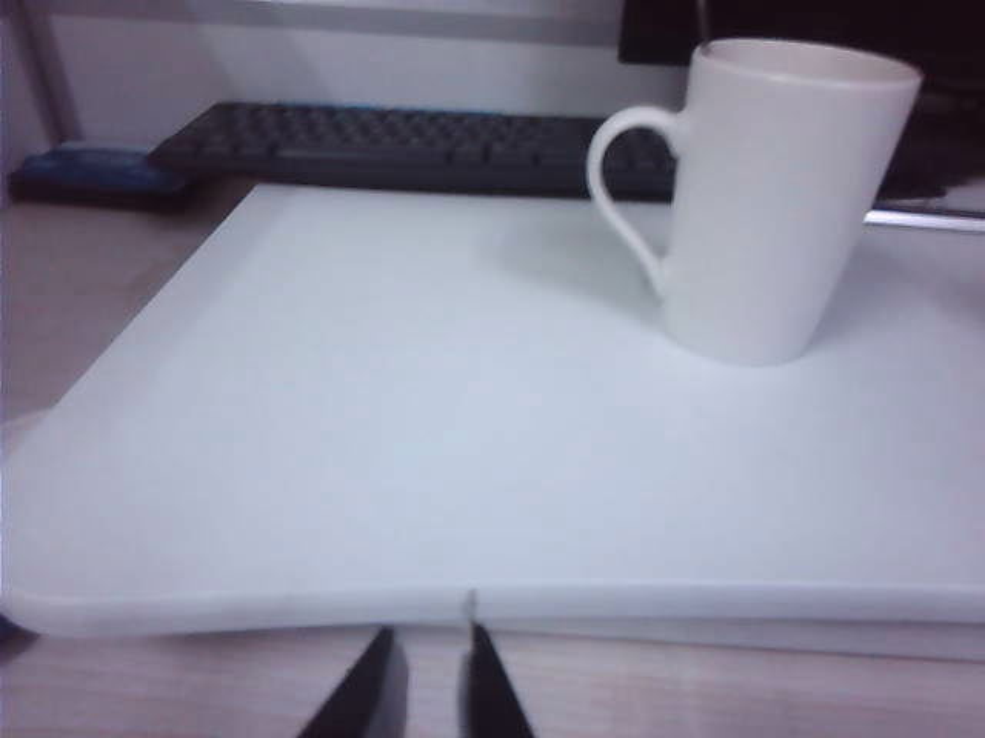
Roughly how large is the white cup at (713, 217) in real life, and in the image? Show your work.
Real size ≈ 13.4 cm
Edge pixels: (668, 330), (784, 42)
Size in the image = √((784 - 668)² + (330 - 42)²) = 310 px
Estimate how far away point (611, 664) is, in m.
0.222
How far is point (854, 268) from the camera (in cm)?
40.5
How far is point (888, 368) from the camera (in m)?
0.320
